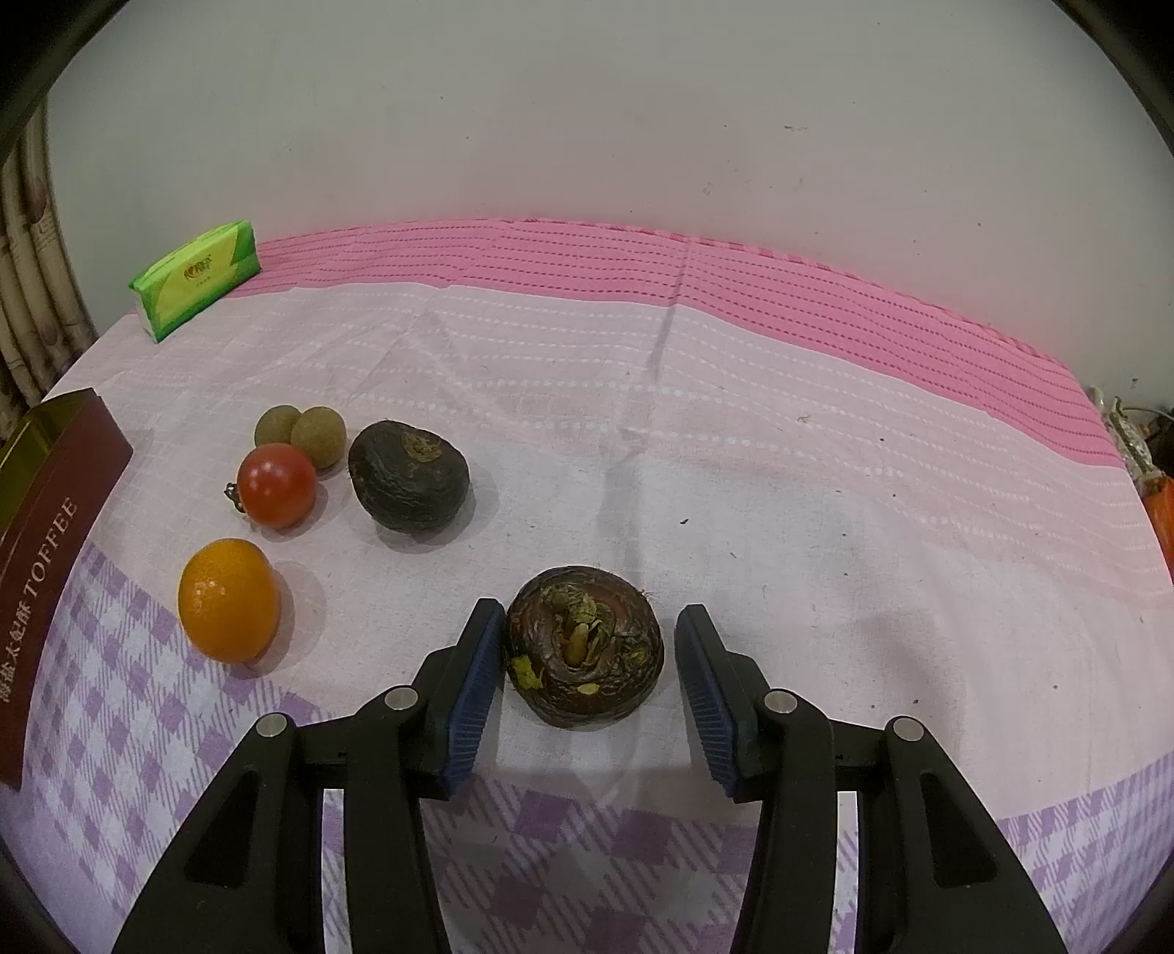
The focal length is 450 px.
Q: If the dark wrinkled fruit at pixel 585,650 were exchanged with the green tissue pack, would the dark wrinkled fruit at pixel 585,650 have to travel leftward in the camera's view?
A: Yes
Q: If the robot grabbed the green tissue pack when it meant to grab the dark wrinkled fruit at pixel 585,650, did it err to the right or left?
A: Left
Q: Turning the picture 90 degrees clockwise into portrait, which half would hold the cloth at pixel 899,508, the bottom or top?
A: Bottom
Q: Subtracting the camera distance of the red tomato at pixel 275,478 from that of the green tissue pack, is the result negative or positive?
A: Positive
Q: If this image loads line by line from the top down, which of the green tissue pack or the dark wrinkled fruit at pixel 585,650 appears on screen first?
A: The green tissue pack
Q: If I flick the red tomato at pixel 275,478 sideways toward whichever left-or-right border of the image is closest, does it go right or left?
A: Left
